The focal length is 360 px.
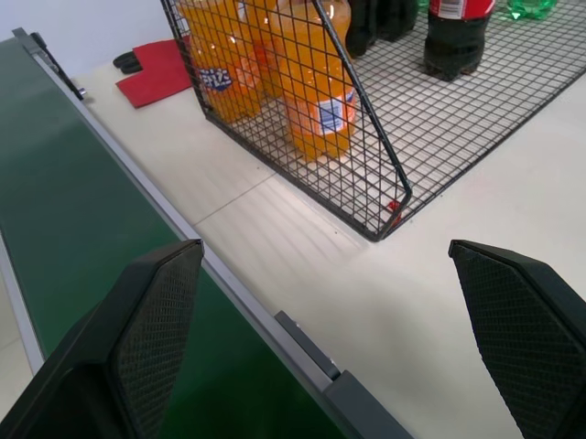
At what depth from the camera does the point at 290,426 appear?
0.395 feet

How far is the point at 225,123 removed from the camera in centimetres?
35.2

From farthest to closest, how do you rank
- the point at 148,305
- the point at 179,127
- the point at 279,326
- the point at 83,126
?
1. the point at 179,127
2. the point at 83,126
3. the point at 279,326
4. the point at 148,305

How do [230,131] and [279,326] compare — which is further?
[230,131]

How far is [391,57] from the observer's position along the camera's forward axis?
41.2cm

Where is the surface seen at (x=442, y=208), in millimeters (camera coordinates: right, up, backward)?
(108, 9, -261)

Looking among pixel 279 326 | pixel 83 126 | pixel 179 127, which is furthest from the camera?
pixel 179 127

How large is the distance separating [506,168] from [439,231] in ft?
0.28

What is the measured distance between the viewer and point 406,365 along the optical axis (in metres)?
0.19

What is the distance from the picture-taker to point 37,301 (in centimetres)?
16.5

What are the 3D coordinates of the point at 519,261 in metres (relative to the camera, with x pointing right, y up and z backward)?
(0.050, -0.009, -0.079)

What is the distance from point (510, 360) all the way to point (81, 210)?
210 mm

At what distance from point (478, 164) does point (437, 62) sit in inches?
5.48

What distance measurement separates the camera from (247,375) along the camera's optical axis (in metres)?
0.13

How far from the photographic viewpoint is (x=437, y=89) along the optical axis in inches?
14.10

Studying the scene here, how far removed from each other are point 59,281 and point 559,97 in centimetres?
40.6

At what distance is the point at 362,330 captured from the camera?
212mm

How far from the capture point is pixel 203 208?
0.30 metres

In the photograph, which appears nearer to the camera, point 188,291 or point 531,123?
point 188,291

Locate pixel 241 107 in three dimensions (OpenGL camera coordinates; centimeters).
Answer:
(-4.9, 10.7, -33.8)

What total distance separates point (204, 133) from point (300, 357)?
0.28 m

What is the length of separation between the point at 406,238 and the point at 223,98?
20.5cm

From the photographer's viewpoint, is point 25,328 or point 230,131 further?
point 230,131
